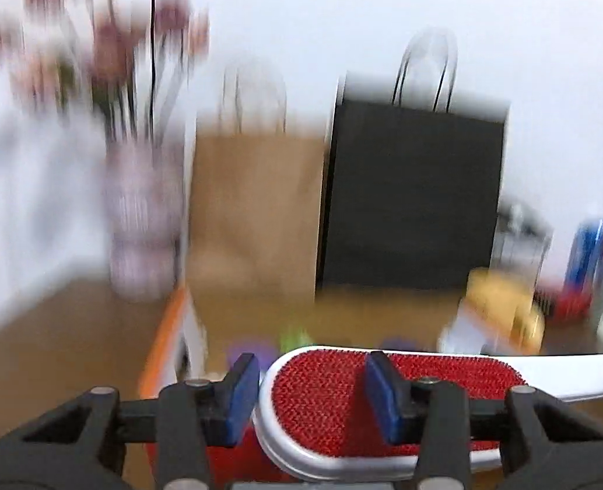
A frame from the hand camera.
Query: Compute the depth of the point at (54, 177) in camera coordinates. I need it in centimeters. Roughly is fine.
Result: 71 centimeters.
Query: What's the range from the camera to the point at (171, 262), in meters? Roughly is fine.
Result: 0.66 meters.
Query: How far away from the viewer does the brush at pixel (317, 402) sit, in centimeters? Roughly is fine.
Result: 14 centimeters.
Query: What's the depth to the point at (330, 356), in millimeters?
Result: 156 millimeters.
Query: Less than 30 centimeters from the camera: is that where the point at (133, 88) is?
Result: No.
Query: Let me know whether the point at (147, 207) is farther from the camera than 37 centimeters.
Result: Yes.
